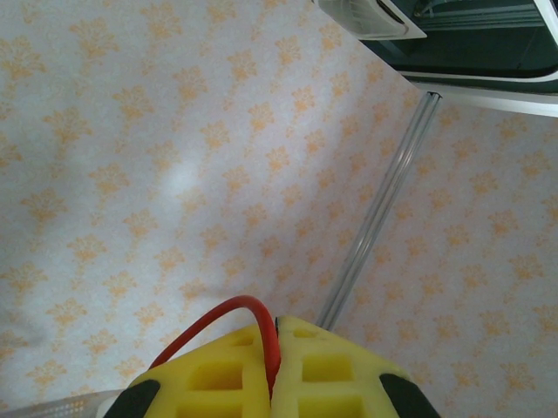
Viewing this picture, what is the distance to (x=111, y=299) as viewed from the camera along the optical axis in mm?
609

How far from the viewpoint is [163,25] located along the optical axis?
493mm

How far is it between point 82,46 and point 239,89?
0.24 metres

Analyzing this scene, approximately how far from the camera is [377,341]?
0.84 meters

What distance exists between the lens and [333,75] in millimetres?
680

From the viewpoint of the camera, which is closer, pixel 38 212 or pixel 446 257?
pixel 38 212

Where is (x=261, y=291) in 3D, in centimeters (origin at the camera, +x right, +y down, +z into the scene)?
(-3.2, 19.0, 79.9)

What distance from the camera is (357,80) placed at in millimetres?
716

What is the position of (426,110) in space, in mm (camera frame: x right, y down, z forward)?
(370, -243, 830)

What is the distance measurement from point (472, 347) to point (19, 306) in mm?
820

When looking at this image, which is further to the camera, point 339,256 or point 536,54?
point 536,54

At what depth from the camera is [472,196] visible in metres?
0.74

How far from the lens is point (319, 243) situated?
2.761ft

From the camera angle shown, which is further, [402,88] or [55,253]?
[402,88]

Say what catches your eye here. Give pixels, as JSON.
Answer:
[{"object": "red strand", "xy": [218, 315]}]

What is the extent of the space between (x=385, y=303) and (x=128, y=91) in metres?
0.72

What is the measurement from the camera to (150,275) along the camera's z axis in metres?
0.63

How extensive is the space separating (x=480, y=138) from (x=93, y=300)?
0.84m
